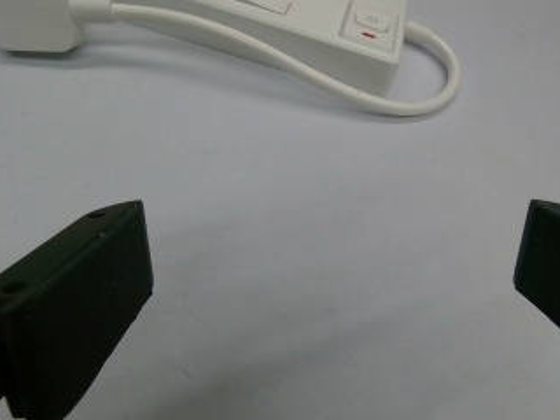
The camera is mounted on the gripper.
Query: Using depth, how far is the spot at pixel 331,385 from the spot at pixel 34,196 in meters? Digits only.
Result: 0.126
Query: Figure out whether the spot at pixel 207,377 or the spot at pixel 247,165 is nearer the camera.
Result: spot at pixel 207,377
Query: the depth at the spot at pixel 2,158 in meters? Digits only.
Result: 0.153
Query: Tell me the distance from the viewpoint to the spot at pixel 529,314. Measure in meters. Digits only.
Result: 0.144
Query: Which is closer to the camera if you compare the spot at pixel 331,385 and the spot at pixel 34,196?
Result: spot at pixel 331,385
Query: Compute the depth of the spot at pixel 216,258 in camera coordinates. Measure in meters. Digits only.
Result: 0.141
